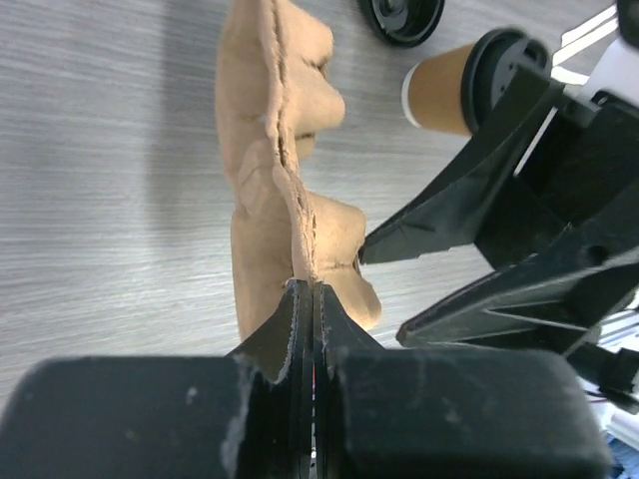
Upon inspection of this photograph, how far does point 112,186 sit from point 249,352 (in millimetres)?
233

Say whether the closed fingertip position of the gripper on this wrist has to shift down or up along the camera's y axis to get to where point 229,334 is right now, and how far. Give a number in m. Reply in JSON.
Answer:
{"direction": "down", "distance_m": 0.063}

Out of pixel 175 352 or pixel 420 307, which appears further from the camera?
pixel 420 307

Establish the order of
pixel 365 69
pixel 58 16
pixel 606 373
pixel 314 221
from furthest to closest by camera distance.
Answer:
pixel 606 373 > pixel 365 69 > pixel 58 16 > pixel 314 221

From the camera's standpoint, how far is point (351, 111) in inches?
13.69

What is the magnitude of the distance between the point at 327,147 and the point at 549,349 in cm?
23.2

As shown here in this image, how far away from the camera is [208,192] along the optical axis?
301 millimetres

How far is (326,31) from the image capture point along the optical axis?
210 mm

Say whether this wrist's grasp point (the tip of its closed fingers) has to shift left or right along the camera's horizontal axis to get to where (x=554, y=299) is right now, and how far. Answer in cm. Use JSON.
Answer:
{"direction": "right", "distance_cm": 10.7}

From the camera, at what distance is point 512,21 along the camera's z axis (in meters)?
0.421

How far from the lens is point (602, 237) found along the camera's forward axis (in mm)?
142

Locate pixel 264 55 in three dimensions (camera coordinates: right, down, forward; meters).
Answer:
(-0.027, -0.089, 0.186)

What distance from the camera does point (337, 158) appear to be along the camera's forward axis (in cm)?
35.2

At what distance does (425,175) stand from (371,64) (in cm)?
12.8

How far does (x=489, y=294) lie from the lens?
16.0 centimetres

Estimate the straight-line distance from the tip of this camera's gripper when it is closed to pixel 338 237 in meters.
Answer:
0.039

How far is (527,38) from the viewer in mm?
287

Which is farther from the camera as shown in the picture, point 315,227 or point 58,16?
point 58,16

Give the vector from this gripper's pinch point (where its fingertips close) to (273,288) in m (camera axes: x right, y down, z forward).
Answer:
(-0.018, 0.003, 0.028)

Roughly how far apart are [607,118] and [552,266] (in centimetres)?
6.7

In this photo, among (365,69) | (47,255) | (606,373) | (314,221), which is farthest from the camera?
(606,373)

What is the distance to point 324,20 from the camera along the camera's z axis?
12.34 inches

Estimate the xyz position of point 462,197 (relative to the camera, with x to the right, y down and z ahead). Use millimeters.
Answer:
(71, -22, 196)

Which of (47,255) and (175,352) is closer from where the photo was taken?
(47,255)

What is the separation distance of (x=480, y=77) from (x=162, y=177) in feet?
0.800

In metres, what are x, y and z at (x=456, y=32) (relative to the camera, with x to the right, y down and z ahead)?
(0.135, -0.208, 0.385)
